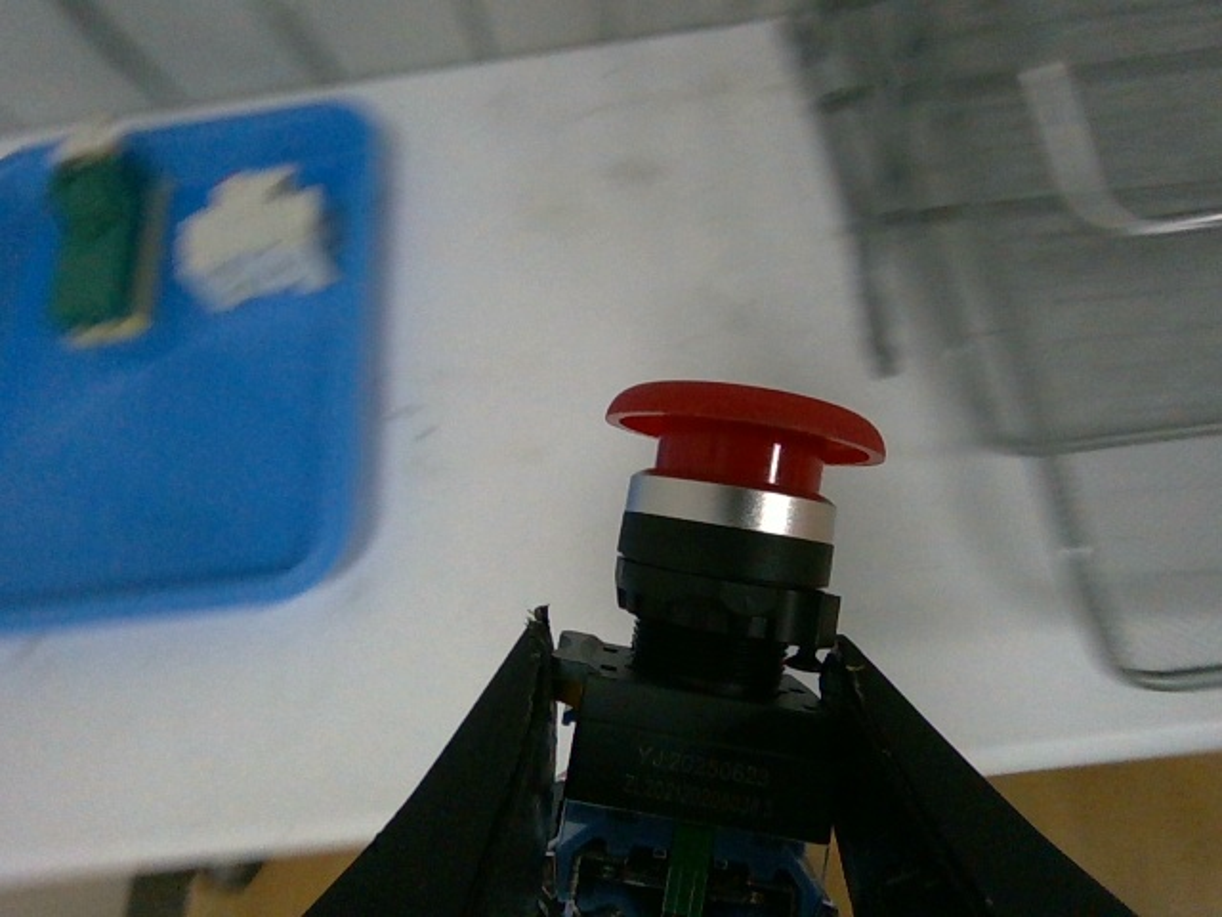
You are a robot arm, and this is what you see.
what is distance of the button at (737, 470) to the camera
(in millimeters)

87 millimeters

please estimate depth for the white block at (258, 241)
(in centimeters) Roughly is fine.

41 centimeters

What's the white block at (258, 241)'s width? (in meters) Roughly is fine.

0.08 meters

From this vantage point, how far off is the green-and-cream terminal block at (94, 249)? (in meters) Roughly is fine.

0.44 meters

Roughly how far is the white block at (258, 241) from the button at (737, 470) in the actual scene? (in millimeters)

406 millimeters

